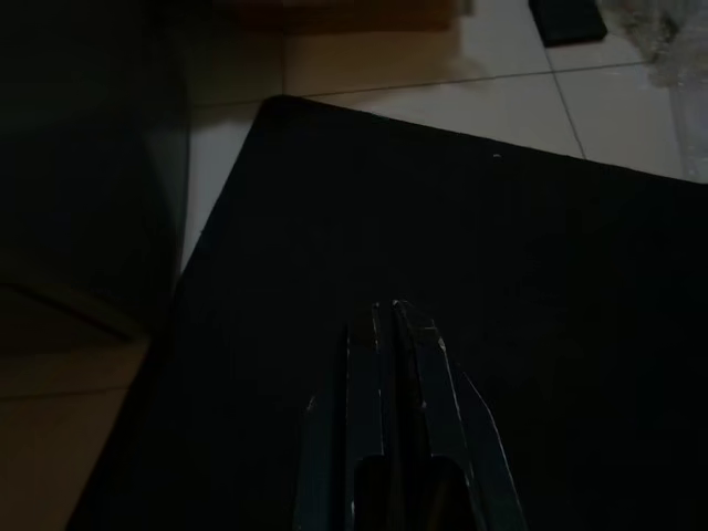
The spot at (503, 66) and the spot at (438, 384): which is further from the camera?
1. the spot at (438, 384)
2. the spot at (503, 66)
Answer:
2.
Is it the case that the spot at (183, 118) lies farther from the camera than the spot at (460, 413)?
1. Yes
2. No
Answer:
1.
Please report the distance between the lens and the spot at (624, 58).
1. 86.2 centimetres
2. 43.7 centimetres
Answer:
1.
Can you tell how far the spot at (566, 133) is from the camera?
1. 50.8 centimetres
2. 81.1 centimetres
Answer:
2.
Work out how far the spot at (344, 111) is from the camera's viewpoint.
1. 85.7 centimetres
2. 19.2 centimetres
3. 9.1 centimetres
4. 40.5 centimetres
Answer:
1.
